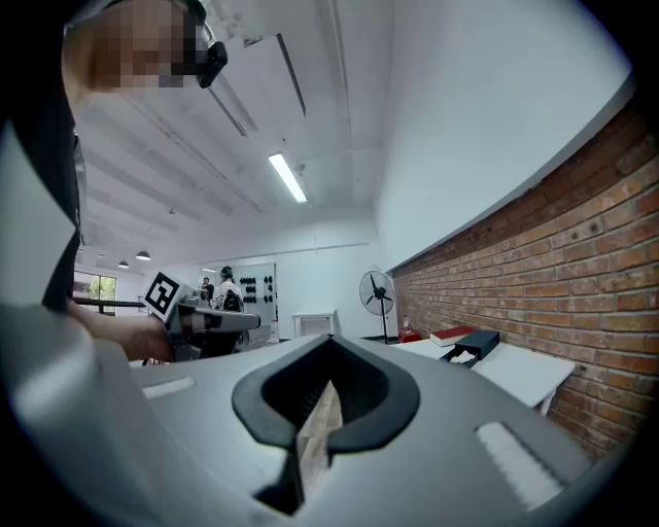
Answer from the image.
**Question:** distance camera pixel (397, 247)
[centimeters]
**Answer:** Its depth is about 207.6 centimeters.

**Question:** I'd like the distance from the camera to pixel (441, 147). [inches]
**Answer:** 28.9 inches, roughly.

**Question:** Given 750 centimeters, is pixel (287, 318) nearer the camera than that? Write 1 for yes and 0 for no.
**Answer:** 1

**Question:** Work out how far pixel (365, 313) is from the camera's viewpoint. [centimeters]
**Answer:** 314.7 centimeters or so.

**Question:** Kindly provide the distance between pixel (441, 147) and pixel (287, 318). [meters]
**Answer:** approx 3.794 meters

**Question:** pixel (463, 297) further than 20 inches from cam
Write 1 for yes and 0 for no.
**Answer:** 1

